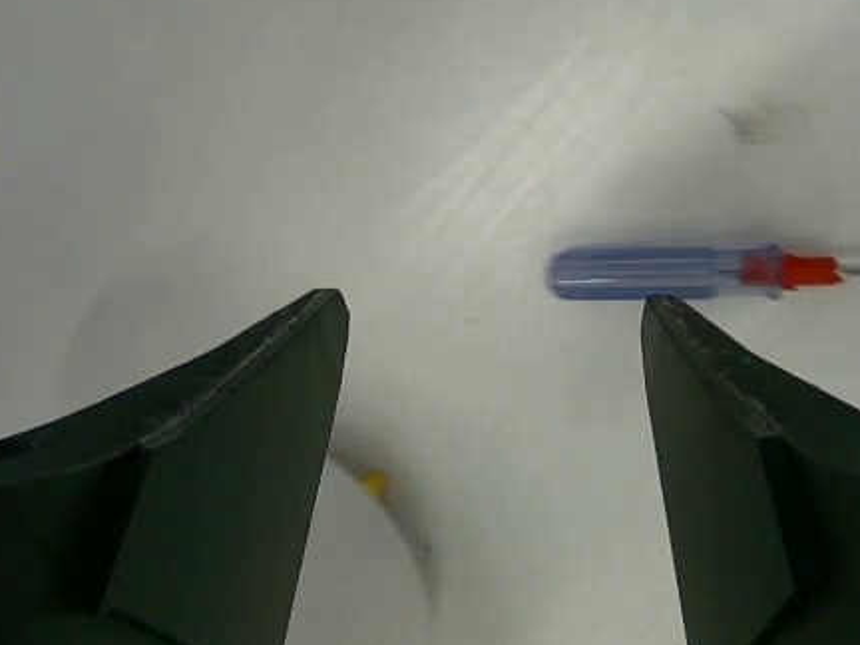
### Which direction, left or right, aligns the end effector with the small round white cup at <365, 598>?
left

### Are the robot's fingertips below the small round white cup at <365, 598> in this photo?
no

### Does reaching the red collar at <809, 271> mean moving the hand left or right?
right

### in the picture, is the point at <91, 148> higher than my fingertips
yes

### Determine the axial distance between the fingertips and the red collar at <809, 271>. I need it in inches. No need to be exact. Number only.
2

